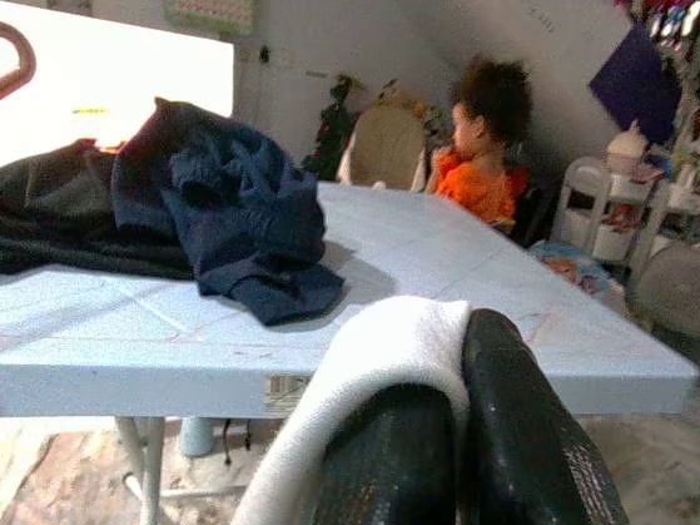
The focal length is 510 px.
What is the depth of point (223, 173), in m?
0.48
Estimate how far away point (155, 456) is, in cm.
78.9
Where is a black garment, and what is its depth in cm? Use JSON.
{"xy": [198, 178], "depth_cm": 47.2}
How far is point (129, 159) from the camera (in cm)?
47.7
